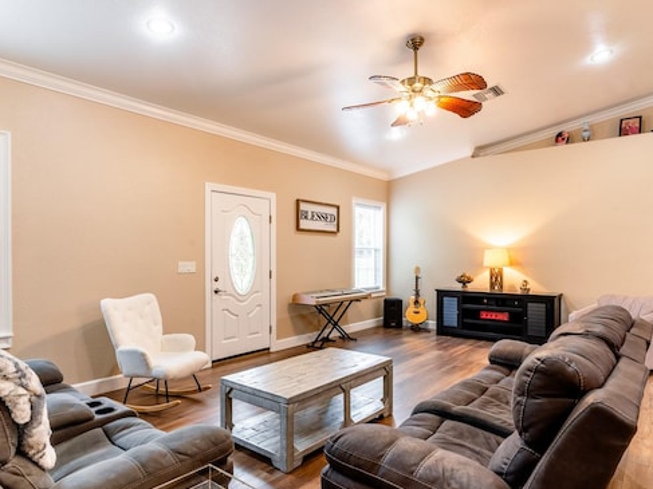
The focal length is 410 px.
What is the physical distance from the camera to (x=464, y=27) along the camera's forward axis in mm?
3139

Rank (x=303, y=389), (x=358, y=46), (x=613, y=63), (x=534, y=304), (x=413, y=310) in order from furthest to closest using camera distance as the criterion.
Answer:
(x=413, y=310) > (x=534, y=304) > (x=613, y=63) > (x=358, y=46) > (x=303, y=389)

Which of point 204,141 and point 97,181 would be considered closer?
point 97,181

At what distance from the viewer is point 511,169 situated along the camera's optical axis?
6.00 m

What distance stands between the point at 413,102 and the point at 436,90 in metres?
0.20

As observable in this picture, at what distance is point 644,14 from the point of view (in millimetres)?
3269

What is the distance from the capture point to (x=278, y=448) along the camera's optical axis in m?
2.57

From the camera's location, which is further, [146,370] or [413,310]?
[413,310]

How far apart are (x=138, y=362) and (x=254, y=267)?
2.03 metres

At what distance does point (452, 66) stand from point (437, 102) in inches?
29.0

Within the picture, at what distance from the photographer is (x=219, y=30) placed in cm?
293

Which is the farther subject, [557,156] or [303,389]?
[557,156]

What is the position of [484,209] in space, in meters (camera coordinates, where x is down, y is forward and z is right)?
(-0.54, 6.27, 2.44)

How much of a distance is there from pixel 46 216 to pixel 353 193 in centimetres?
418

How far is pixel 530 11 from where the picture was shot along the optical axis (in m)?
3.04

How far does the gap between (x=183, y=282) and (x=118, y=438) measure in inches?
102

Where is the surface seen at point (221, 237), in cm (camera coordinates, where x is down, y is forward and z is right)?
(-8, 479, -119)

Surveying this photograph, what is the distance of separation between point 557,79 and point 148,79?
13.3 ft

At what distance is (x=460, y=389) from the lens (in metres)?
2.42

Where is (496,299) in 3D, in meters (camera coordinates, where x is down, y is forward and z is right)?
(0.79, 5.83, 2.44)

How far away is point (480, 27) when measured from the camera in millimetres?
3169

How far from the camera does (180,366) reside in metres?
3.37

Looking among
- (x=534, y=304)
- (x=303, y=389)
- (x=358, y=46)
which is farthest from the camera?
(x=534, y=304)
